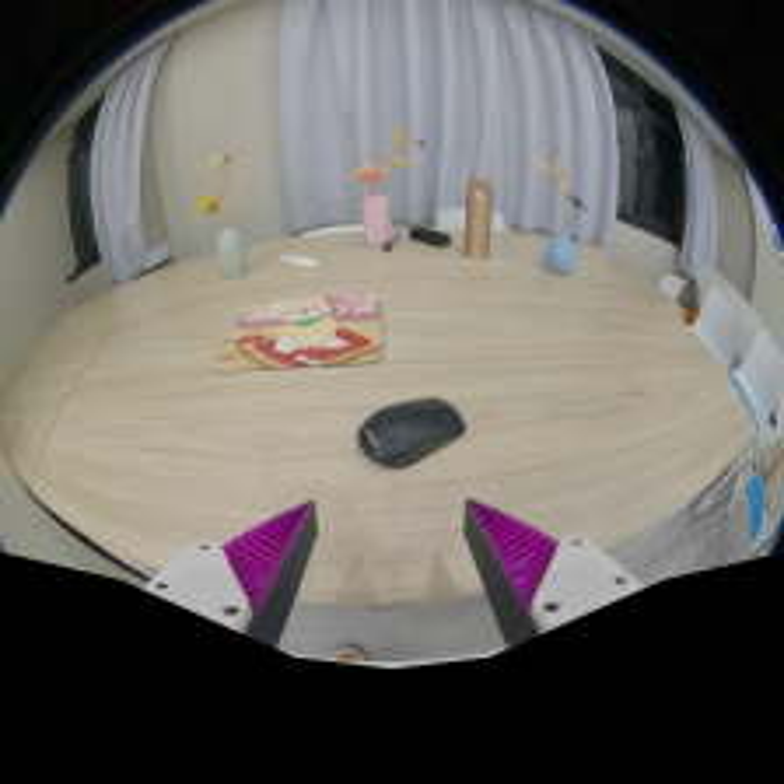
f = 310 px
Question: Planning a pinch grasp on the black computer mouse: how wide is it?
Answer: 5.0 cm.

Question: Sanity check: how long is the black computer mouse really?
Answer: 9.9 cm.

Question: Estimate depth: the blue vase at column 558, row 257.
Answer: 62.0 cm.

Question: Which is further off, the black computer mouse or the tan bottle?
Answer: The tan bottle.

